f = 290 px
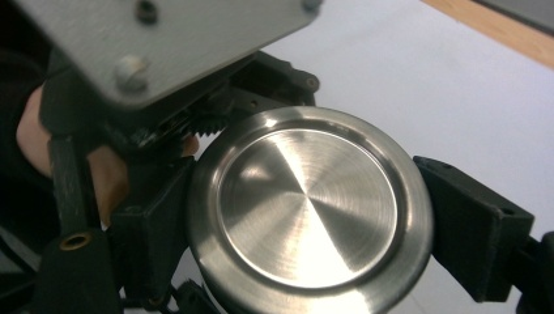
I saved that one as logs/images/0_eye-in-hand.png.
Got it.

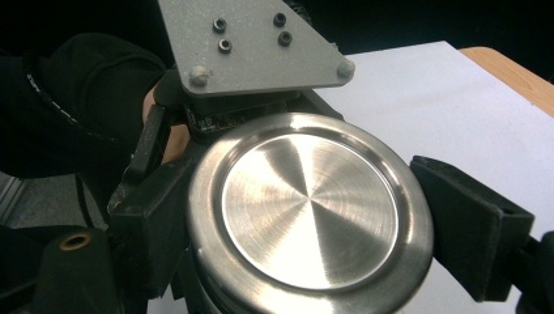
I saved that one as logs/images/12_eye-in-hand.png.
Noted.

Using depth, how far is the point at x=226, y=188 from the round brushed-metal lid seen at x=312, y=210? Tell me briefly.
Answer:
My estimate is 24 mm.
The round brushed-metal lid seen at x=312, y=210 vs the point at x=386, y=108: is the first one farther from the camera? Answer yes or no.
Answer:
No
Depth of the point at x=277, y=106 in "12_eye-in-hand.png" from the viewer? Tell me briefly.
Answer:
Approximately 140 mm.
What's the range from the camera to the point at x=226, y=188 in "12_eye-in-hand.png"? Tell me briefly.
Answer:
The camera is 80 mm from the point at x=226, y=188 in "12_eye-in-hand.png".
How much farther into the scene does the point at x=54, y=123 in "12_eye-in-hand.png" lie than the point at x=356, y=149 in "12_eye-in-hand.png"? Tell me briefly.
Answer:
About 153 mm further away.
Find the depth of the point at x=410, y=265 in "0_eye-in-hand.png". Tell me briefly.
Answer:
About 69 mm from the camera.
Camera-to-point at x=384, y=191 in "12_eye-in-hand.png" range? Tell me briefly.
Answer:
Estimated at 83 mm.
